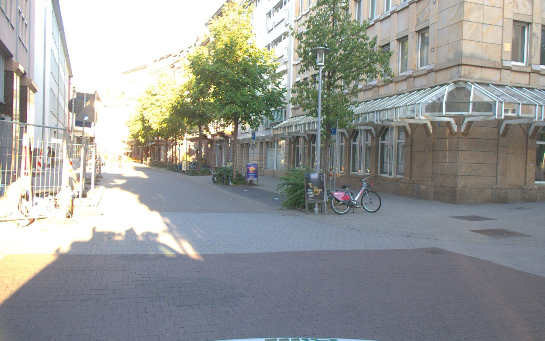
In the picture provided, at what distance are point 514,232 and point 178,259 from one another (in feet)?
27.0

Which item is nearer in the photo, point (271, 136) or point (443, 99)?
point (443, 99)

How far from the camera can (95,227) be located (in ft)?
31.6

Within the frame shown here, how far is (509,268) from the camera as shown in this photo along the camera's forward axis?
7174 mm

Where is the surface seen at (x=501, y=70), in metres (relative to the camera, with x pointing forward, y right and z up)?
(17.42, 8.53, 3.52)

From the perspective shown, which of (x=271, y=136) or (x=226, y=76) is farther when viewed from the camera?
(x=271, y=136)

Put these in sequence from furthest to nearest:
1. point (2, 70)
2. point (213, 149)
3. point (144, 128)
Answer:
point (144, 128), point (213, 149), point (2, 70)

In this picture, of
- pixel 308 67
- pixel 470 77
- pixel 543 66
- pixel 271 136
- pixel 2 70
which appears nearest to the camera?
pixel 308 67

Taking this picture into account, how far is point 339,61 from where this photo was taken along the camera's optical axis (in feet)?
50.3

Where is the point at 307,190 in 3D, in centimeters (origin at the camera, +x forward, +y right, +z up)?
(1446, 97, -69)

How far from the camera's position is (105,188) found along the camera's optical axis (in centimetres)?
2120

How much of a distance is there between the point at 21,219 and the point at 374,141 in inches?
660

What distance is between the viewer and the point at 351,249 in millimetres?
8288

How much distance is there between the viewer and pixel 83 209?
11.6 m

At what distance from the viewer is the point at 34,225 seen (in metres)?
9.72

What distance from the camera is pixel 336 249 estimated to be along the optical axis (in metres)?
8.37

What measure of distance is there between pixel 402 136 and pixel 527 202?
597 centimetres

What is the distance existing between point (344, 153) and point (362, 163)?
280cm

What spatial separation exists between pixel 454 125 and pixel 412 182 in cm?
339

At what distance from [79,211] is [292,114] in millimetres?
23485

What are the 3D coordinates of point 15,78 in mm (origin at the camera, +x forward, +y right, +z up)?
(21765, -12438, 4014)

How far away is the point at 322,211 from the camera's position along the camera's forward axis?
14806 mm

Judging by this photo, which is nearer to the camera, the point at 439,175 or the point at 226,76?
the point at 439,175
